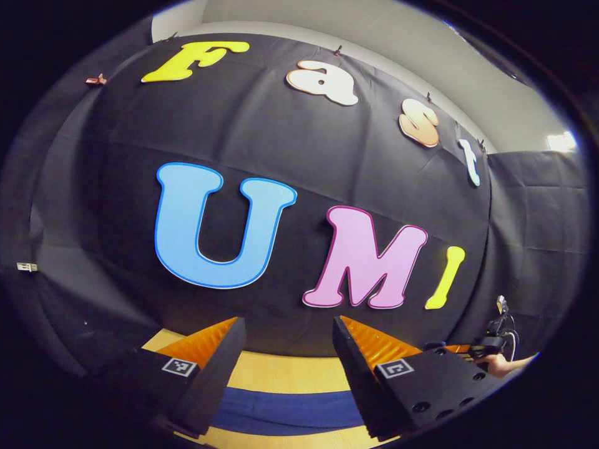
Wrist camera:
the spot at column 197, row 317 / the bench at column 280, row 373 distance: 13.5in
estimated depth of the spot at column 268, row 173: 16.0in
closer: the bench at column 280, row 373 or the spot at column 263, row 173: the spot at column 263, row 173
